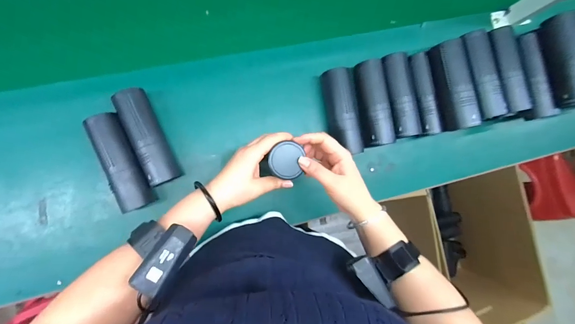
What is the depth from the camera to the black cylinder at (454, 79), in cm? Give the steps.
Edge pixels: (443, 41), (465, 128)
True size parallel to the image plane ≈ 16.5 cm
Size in pixels = sqrt((465 - 443)^2 + (128 - 41)^2) = 90 px
Focal length ≈ 280 px
Depth = focal length * true size / size in pixels = 280 * 16.5 / 90 = 51.3 cm
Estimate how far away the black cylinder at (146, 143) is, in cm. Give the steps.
Edge pixels: (124, 88), (168, 181)
True size parallel to the image plane ≈ 17.3 cm
Size in pixels = sqrt((168 - 124)^2 + (181 - 88)^2) = 103 px
Depth = focal length * true size / size in pixels = 280 * 17.3 / 103 = 47.0 cm
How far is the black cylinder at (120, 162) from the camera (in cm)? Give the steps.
Edge pixels: (96, 114), (141, 207)
True size parallel to the image plane ≈ 17.4 cm
Size in pixels = sqrt((141 - 96)^2 + (207 - 114)^2) = 103 px
Depth = focal length * true size / size in pixels = 280 * 17.4 / 103 = 47.3 cm
